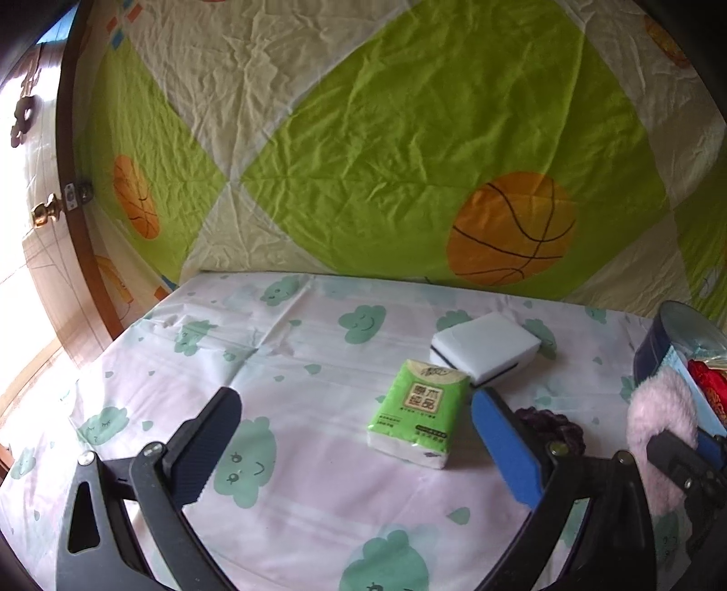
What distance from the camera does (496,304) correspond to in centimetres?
30.0

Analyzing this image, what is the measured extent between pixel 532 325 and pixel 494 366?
127mm

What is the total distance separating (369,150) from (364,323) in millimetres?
172

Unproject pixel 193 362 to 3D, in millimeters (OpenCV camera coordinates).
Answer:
(-157, 49, 234)

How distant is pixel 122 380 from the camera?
0.205 m

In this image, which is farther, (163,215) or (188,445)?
(163,215)

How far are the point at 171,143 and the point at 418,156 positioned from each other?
1.040 ft

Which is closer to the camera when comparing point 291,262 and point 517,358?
point 517,358

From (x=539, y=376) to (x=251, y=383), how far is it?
0.250 metres

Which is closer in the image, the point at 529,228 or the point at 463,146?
the point at 463,146

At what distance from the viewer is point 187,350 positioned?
0.248 meters

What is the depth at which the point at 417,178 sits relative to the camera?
0.239 meters

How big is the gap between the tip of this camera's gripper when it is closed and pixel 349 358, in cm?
10.9

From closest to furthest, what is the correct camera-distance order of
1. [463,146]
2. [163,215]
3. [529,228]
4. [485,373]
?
[485,373], [463,146], [529,228], [163,215]

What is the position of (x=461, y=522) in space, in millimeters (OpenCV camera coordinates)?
(60, 119, 115)

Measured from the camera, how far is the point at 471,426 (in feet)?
0.562

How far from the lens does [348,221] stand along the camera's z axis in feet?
0.931

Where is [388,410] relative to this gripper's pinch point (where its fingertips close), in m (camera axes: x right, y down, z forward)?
(0.020, 0.026, 0.030)

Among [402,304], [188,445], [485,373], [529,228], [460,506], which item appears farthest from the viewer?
[402,304]

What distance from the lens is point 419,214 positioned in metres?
0.261

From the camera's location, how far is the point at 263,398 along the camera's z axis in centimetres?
19.9

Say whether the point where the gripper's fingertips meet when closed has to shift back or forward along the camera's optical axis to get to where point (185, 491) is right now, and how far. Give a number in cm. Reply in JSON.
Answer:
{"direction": "back", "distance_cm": 7.1}

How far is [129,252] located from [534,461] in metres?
0.674

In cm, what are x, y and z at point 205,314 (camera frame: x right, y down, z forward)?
(-18.3, 0.4, 30.4)

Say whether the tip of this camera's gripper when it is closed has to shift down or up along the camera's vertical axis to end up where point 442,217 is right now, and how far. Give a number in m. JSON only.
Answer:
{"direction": "up", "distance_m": 0.128}

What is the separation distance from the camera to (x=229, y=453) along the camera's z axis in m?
0.156

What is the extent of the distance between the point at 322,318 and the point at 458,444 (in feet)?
0.608
